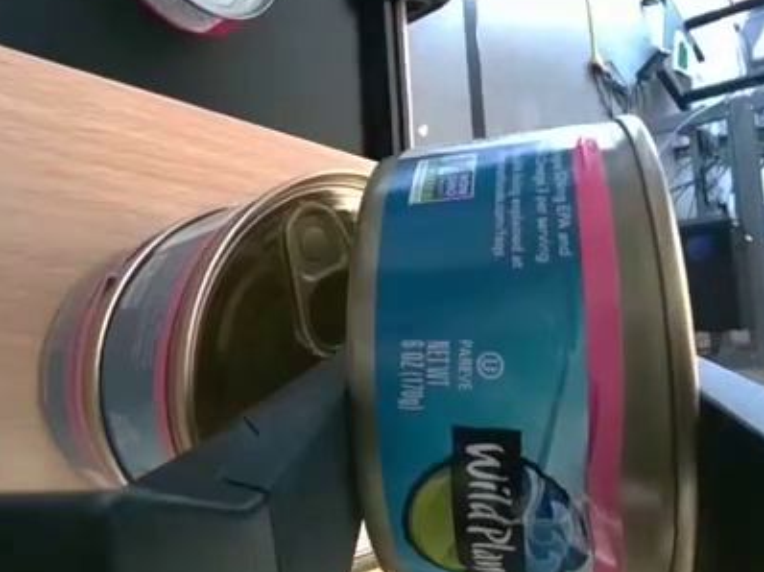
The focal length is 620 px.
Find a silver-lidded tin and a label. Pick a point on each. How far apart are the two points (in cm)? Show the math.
Silver-lidded tin: at (523, 348), depth ≈ 8.1 cm
Label: at (496, 281), depth ≈ 8.3 cm
Difference in the image plane ≈ 0.9 cm
Depth difference = 8.3 − 8.1 = 0.2 cm
Straight-line distance = √(difference in the image plane² + depth difference²) = √(0.9² + 0.2²) = 0.9 cm
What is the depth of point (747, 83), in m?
3.120
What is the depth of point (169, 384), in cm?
11.5
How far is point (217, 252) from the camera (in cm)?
11.9
